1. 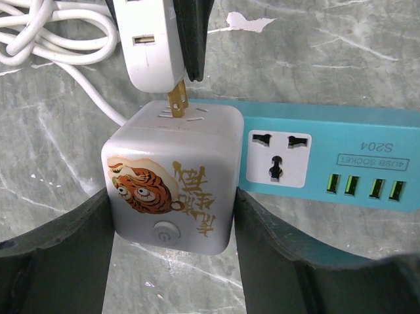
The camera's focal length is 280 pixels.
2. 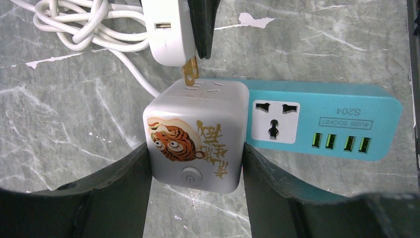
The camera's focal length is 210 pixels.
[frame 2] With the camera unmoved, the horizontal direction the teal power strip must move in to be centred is left.
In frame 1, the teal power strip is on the right.
